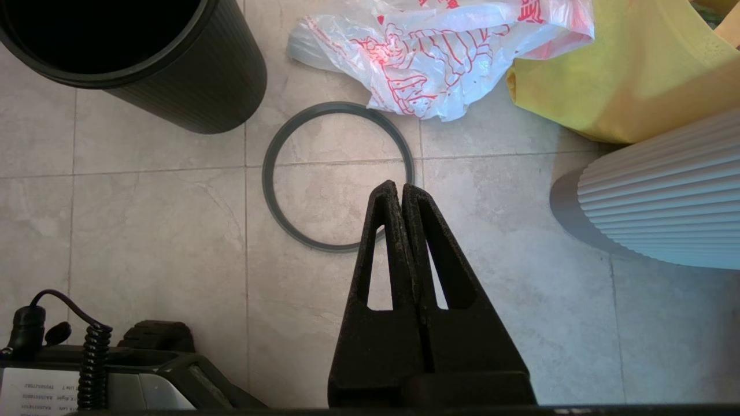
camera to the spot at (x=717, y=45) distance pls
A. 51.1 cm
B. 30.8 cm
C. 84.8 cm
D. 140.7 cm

B.

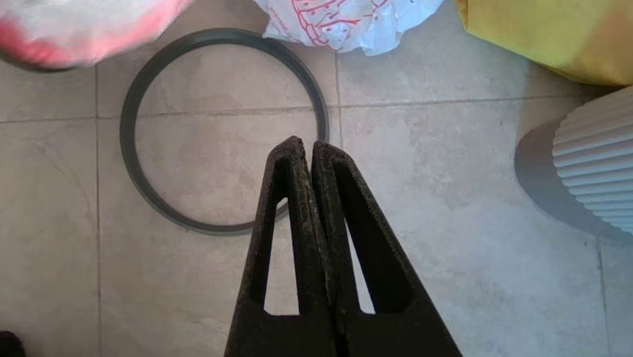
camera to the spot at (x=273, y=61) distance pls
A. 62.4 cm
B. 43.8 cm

A.

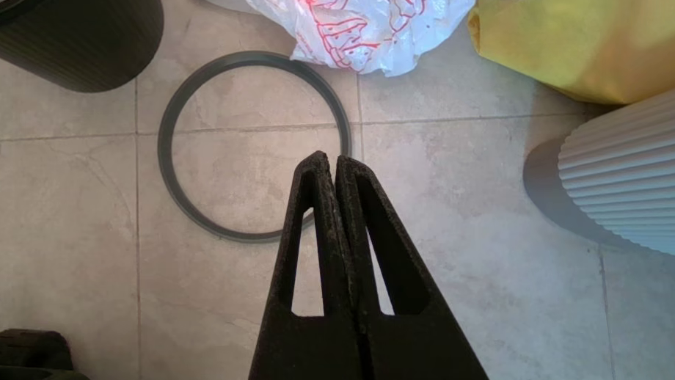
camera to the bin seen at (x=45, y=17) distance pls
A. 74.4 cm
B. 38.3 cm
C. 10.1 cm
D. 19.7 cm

B.

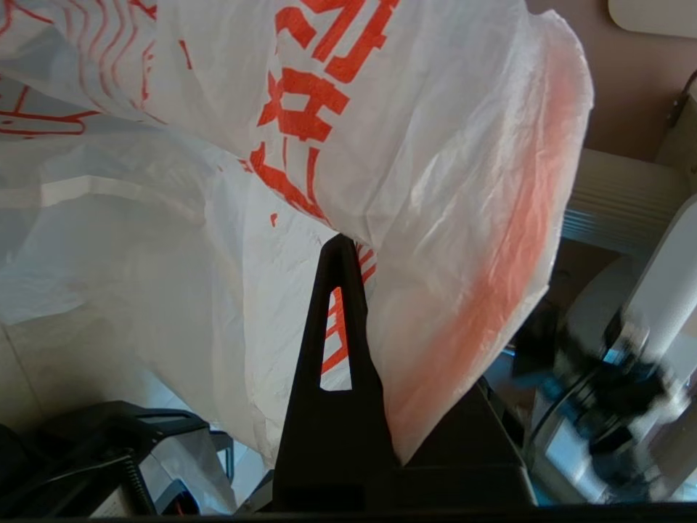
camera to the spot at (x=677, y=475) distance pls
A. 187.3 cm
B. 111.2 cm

B.

